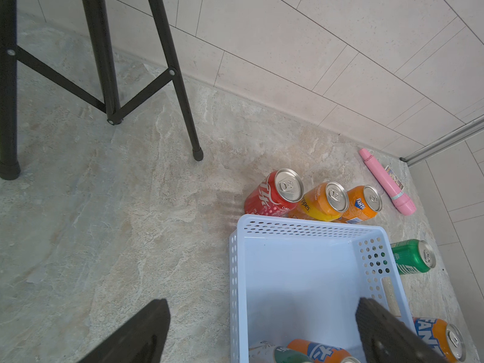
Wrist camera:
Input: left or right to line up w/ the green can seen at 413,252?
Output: right
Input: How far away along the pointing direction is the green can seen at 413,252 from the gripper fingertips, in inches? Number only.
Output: 9.7
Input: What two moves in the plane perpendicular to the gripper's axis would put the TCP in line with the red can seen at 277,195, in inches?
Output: 0.8 right, then 2.1 down
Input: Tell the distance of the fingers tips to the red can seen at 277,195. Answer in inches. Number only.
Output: 8.2
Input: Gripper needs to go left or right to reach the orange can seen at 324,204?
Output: right
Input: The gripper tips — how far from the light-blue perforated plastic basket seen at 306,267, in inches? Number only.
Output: 12.8
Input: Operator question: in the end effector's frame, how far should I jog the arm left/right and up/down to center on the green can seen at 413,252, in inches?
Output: 11.7 right, then 7.8 down
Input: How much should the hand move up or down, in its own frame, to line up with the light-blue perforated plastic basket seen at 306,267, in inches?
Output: 8.5 down
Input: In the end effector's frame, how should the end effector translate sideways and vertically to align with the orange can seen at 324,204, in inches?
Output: 3.9 right, then 3.3 down
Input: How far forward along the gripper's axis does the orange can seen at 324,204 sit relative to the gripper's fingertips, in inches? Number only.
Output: 9.0
